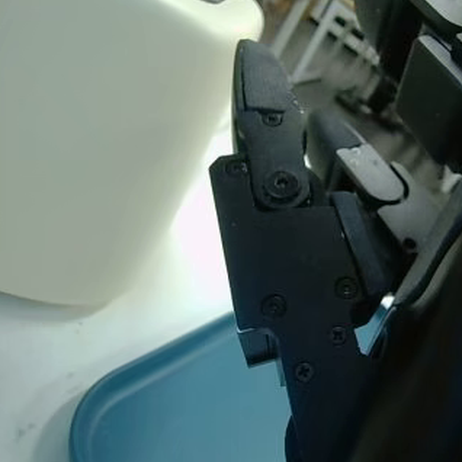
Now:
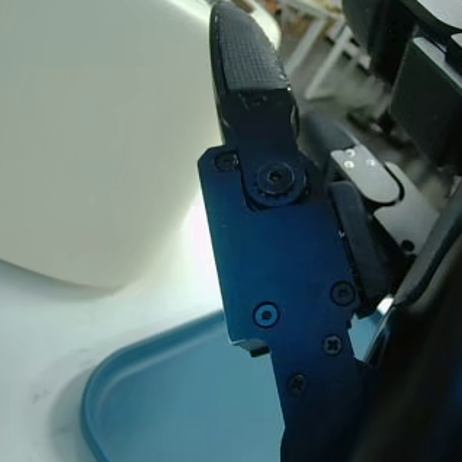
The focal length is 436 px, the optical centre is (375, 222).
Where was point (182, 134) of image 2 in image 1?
[160, 136]
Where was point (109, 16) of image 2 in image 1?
[66, 7]
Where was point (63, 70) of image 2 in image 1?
[19, 71]
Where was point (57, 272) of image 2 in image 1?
[35, 292]
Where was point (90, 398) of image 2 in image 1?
[80, 430]
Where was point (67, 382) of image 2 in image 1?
[54, 413]
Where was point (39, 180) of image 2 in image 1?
[5, 196]
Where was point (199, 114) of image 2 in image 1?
[178, 112]
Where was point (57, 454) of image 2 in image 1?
out of view
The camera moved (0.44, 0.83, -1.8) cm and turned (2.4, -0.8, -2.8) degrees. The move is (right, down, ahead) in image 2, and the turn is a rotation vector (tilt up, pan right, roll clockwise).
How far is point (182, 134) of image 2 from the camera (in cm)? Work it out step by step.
Same point in image 1: (160, 136)
Lens distortion: small
Corrected for the turn = (160, 136) rotated by (-2.4, 0.8, 2.8) degrees = (173, 145)
Shift in y = 145 - 134 = 11 px
Pixels from centre = 145 - 222 = -77 px
Depth = (focal length · move down - pixels from centre · move ahead) / shift = (436 · 0.83 - (-77) · (-1.8)) / 11 = (361.88 - 138.6) / 11 = 223.28 / 11 = 20.3 cm
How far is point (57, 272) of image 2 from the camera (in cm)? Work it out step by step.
Same point in image 1: (35, 292)
Lens distortion: small
Corrected for the turn = (35, 292) rotated by (-2.4, 0.8, 2.8) degrees = (39, 293)
Shift in y = 293 - 272 = 21 px
Pixels from centre = 293 - 222 = 71 px
Depth = (focal length · move down - pixels from centre · move ahead) / shift = (436 · 0.83 - 71 · (-1.8)) / 21 = (361.88 - (-127.8)) / 21 = 489.68 / 21 = 23.3 cm
